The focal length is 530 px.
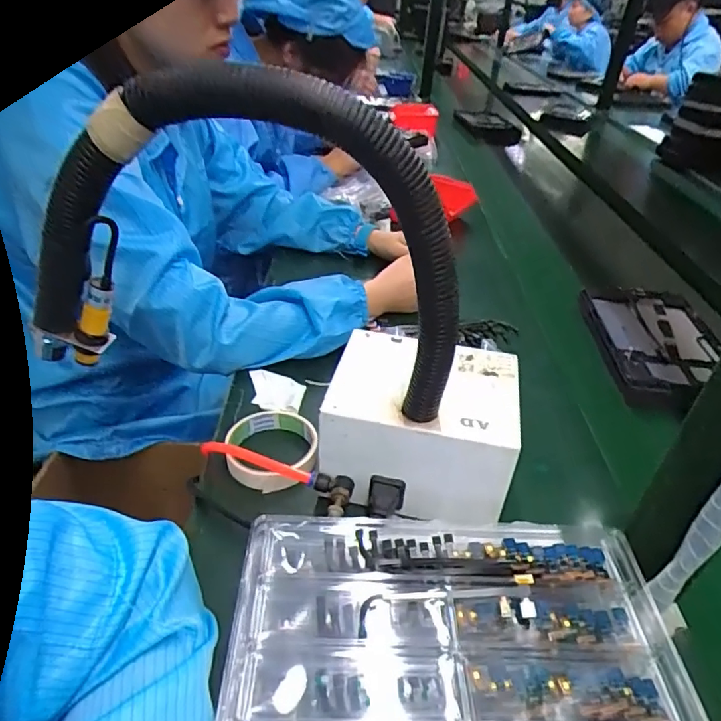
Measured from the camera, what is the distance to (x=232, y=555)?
44.4 centimetres

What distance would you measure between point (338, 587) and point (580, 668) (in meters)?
0.158

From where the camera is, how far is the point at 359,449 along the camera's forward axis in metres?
0.430

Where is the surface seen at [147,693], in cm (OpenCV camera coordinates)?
(-11.1, 17.4, 27.6)

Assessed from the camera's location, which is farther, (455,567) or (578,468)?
(578,468)

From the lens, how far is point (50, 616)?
277 mm

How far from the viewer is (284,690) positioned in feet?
0.984

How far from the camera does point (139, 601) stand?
12.28 inches

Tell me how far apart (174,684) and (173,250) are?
1.412ft

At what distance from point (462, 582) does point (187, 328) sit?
38.3 cm

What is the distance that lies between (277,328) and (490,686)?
42.0 cm

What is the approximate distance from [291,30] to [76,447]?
85.1 cm

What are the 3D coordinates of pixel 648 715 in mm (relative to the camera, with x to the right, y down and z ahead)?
(168, 206, 308)

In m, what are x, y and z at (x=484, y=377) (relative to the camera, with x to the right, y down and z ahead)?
(0.109, 0.015, 0.465)

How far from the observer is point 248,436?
0.545m

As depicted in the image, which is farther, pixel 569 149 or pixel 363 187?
pixel 569 149

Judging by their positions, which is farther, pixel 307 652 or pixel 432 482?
pixel 432 482

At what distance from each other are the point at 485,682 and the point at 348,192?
0.884 m

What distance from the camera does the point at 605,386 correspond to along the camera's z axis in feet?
2.096

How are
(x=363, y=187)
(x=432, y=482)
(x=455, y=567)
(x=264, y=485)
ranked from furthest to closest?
(x=363, y=187)
(x=264, y=485)
(x=432, y=482)
(x=455, y=567)

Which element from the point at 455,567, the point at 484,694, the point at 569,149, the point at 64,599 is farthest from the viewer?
the point at 569,149

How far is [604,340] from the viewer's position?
673 millimetres

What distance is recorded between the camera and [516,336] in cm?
70.3
